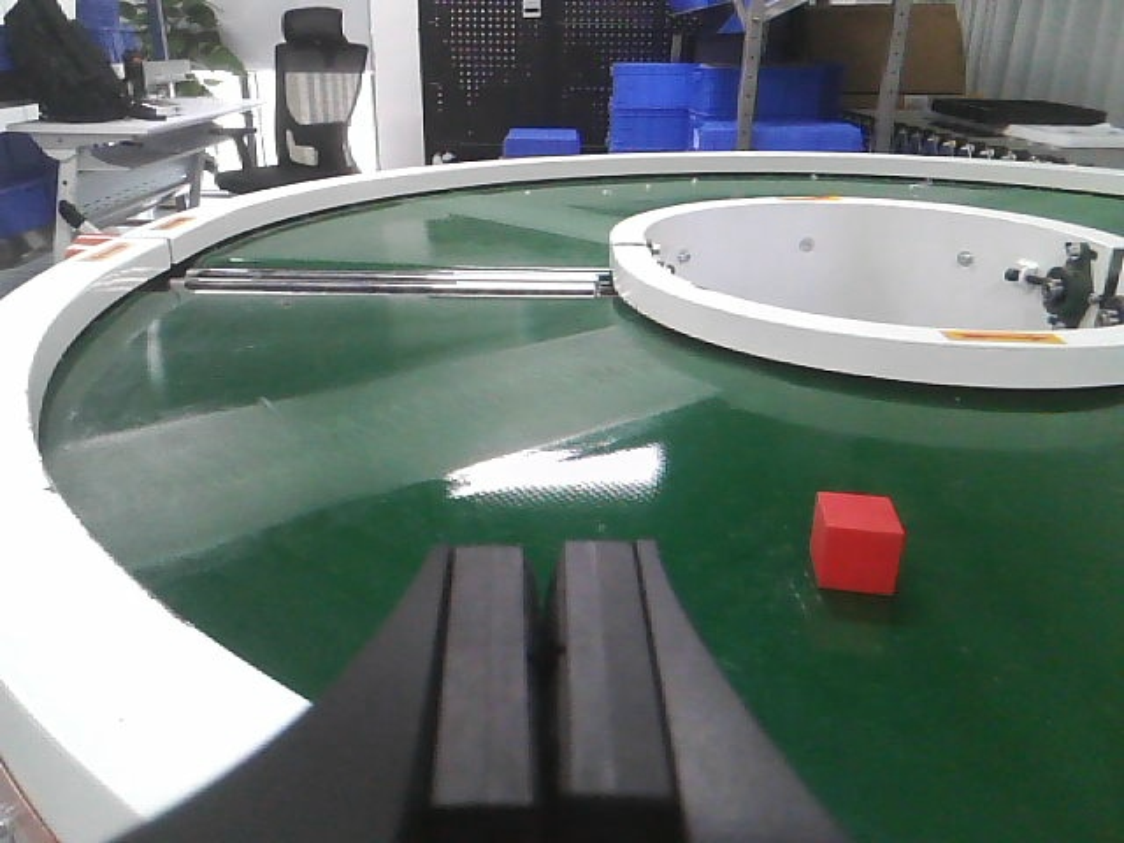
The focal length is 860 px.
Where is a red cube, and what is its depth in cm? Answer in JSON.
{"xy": [859, 540], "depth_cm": 40.6}
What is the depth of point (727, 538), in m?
0.459
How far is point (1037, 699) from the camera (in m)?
0.346
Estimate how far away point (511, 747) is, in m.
0.079
